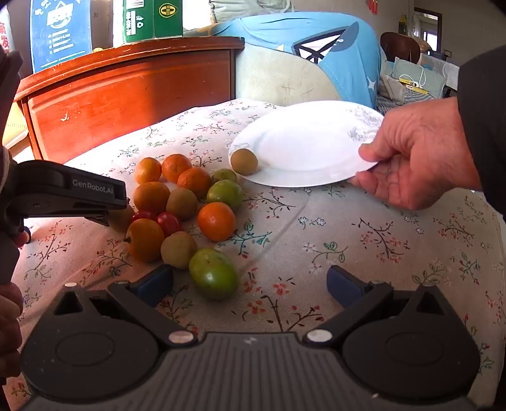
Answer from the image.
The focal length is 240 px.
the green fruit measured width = 0.034 m
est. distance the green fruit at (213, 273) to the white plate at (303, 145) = 0.192 m
